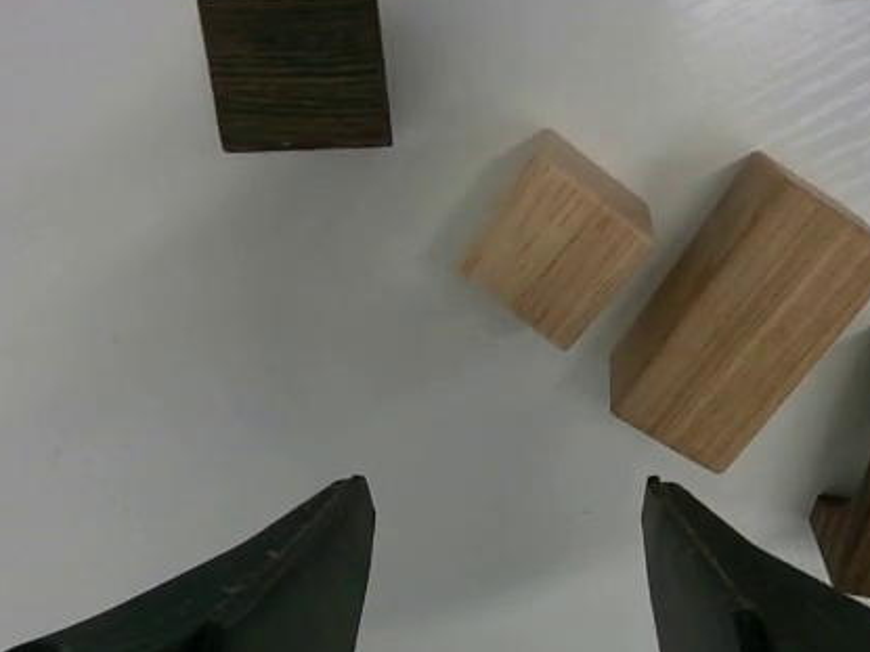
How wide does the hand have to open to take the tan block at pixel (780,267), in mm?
36
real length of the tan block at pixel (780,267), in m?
0.059
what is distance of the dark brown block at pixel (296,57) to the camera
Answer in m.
0.160
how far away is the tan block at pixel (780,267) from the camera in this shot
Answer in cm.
15.8
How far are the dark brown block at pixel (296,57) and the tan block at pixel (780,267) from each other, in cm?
10.3
